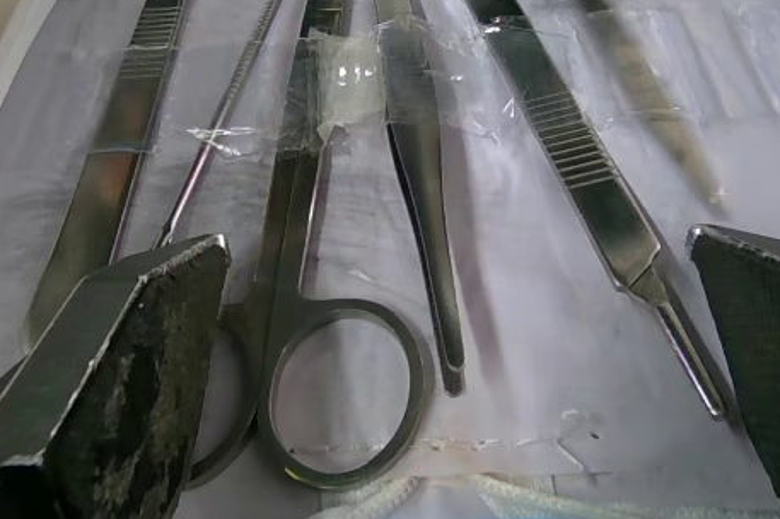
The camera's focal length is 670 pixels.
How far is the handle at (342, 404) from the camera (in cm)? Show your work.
Actual size ≈ 2.6 cm
Edges: (329, 488), (359, 300)
Size in the image = sqrt((359 - 329)^2 + (488 - 300)^2) = 190 px
Depth = focal length * actual size / size in the image = 670 * 2.6 / 190 = 9.2 cm
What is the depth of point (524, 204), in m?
0.105
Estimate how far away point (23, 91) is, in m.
0.133
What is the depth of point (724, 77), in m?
0.115
